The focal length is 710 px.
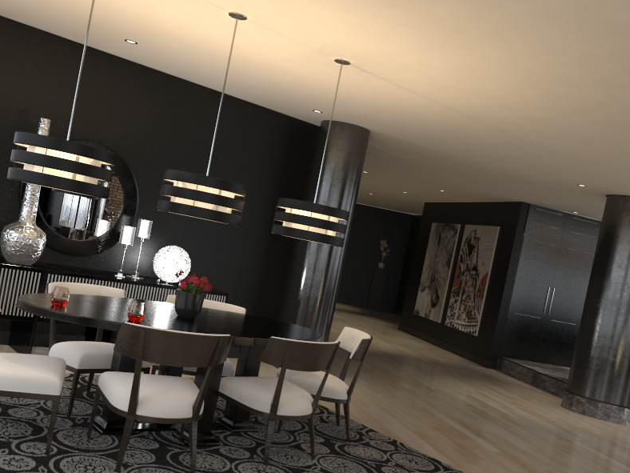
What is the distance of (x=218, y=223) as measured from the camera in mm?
7482

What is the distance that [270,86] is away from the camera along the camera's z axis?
258 inches

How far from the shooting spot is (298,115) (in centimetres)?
776

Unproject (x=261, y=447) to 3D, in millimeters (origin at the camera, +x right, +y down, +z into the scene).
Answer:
(-351, 1392, 4601)

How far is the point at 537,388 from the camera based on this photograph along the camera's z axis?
9970 millimetres

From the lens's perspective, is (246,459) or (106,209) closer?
(246,459)

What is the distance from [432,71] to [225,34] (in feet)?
4.91

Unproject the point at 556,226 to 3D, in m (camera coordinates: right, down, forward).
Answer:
(3.93, -0.17, 11.39)

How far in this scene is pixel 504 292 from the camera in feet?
36.7

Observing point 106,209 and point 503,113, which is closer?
point 503,113

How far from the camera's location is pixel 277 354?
4251 mm

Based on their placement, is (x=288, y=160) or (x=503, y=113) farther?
(x=288, y=160)

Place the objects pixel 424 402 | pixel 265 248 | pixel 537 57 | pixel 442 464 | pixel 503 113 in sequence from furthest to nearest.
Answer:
pixel 265 248, pixel 424 402, pixel 503 113, pixel 442 464, pixel 537 57

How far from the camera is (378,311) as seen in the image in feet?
61.2

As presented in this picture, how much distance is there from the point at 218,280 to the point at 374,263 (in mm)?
11834

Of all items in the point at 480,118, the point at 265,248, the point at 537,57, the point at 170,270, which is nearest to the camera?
the point at 537,57

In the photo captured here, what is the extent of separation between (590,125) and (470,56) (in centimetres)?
161

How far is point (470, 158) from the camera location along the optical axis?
8169 mm

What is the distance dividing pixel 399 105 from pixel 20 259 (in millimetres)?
3424

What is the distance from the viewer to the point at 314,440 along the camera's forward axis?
5001 millimetres

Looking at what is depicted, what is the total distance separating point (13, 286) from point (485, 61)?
13.1ft

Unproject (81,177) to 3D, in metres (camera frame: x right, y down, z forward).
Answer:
(-1.27, -0.32, 3.94)

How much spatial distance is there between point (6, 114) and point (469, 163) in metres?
5.10
